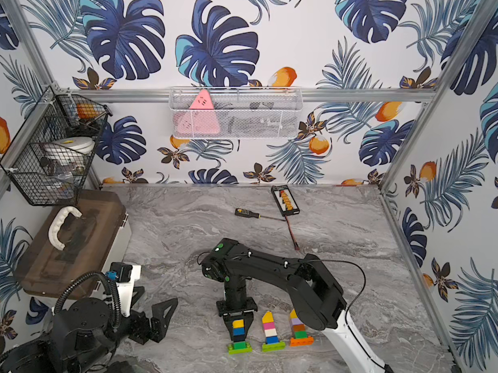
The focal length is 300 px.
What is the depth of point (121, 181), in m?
1.263
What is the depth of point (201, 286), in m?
0.959
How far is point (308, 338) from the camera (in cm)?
83.0
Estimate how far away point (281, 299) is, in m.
0.929
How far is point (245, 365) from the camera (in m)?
0.812
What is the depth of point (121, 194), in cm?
120.6
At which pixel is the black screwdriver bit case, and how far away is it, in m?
(288, 205), 1.148 m
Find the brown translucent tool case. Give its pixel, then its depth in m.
(77, 238), 0.841 m
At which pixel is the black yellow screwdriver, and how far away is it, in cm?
(238, 211), 111.7 cm
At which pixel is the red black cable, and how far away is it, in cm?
(288, 223), 111.1 cm
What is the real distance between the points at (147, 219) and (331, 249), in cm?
67.2
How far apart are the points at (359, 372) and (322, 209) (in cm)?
63.2
